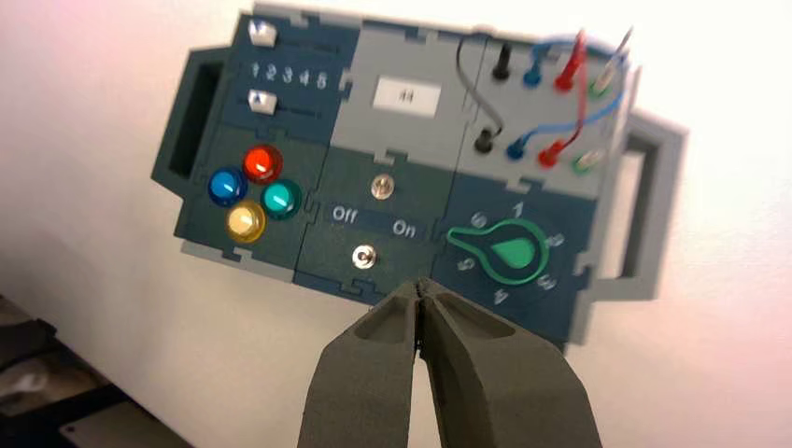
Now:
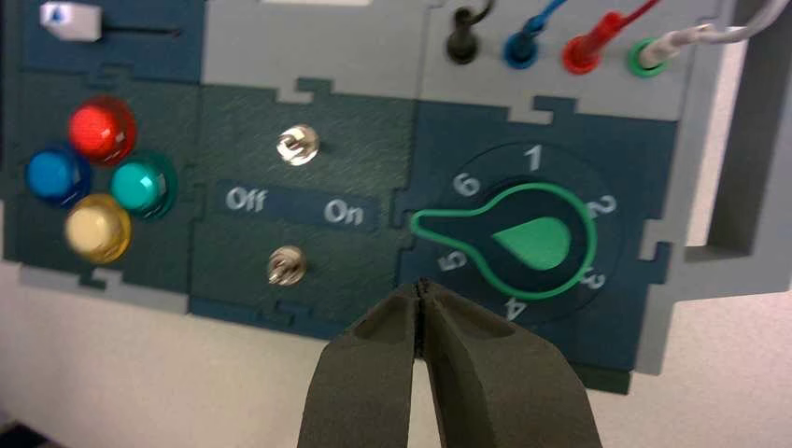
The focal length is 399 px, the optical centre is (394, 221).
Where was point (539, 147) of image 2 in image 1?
[522, 204]
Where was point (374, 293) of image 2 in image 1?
[416, 280]
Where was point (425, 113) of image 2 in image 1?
[458, 179]
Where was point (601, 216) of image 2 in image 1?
[555, 245]
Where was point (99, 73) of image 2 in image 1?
[266, 131]
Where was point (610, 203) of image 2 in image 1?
[561, 238]
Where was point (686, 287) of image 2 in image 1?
[600, 293]
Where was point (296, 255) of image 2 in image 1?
[371, 250]
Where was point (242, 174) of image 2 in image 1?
[344, 199]
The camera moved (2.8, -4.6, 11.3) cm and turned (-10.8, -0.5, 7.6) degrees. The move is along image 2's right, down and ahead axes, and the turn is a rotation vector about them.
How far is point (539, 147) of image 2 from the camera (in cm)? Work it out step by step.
Match in image 1: (522, 204)
Lens distortion: small
With the camera's turn undone = (522, 204) rotated by (10.8, 0.5, -7.6) degrees = (521, 109)
Shift in y = 109 - 147 = -38 px
Pixels from centre = 109 - 221 = -112 px
Depth = (focal length * move down - pixels from centre * move ahead) / shift = (399 * (-4.6) - (-112) * 11.3) / (-38) = (-1835.4 - (-1265.6)) / (-38) = -569.8 / (-38) = 15.0 cm
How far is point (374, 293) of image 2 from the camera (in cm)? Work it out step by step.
Match in image 1: (416, 280)
Lens distortion: small
With the camera's turn undone = (416, 280) rotated by (10.8, 0.5, -7.6) degrees = (422, 201)
Shift in y = 201 - 293 = -92 px
Pixels from centre = 201 - 221 = -20 px
Depth = (focal length * move down - pixels from centre * move ahead) / shift = (399 * (-4.6) - (-20) * 11.3) / (-92) = (-1835.4 - (-226)) / (-92) = -1609.4 / (-92) = 17.5 cm
